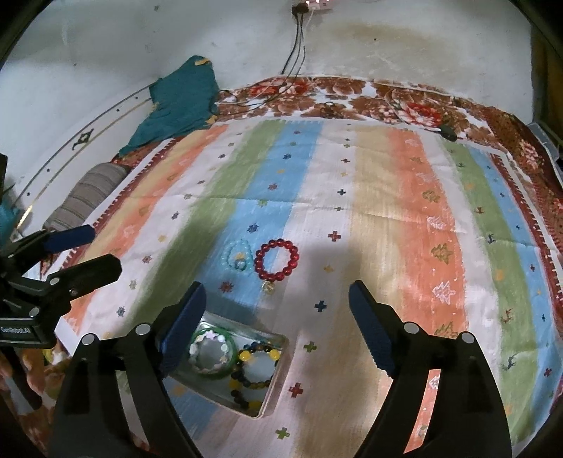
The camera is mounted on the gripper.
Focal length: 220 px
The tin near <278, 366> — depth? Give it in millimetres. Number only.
169
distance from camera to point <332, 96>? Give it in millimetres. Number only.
715
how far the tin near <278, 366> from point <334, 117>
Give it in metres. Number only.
0.705
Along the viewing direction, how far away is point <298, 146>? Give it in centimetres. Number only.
53.4
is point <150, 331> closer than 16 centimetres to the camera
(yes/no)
yes
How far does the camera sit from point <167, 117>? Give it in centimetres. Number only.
75.0
